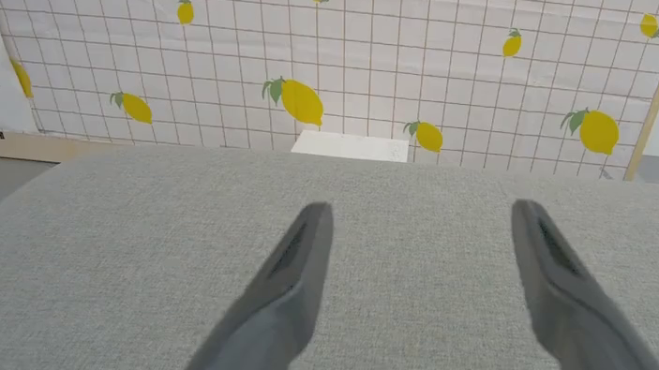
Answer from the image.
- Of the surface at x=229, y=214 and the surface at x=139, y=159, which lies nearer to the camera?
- the surface at x=229, y=214
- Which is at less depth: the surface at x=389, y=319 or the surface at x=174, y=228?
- the surface at x=389, y=319
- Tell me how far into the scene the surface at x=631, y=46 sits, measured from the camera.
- 73.5 centimetres
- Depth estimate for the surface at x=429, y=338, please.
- 23.2 centimetres
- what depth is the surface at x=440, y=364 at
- 21.8 centimetres
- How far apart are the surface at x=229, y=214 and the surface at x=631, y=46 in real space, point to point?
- 76.9 centimetres
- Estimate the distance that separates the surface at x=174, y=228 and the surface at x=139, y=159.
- 12.9 centimetres
